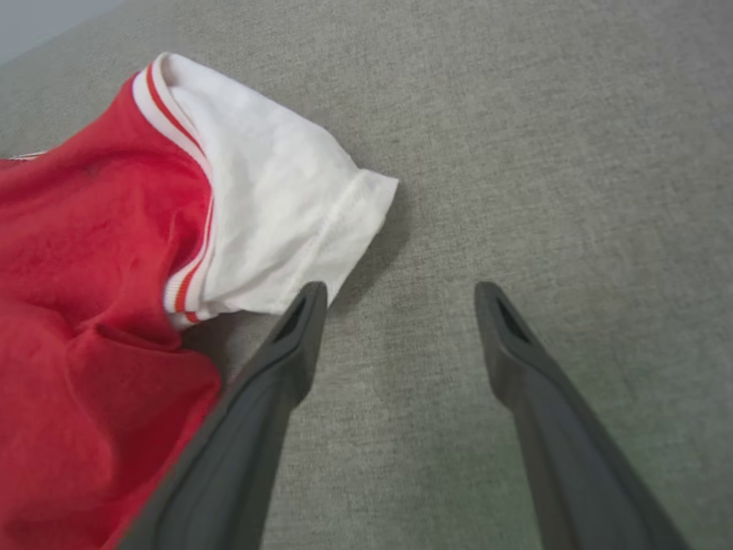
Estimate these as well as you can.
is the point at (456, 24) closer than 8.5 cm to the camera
No.
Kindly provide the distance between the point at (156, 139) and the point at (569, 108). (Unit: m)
About 0.176 m.
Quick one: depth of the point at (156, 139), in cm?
About 16.0 cm.
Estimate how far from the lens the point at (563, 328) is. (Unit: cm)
About 12.8 cm.
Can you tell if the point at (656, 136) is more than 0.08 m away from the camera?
Yes.
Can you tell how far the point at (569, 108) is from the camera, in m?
About 0.151 m.
